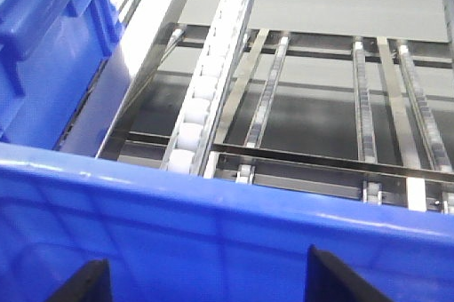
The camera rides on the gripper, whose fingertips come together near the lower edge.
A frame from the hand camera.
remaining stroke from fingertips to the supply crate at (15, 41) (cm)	24
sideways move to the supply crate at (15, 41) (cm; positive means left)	+14
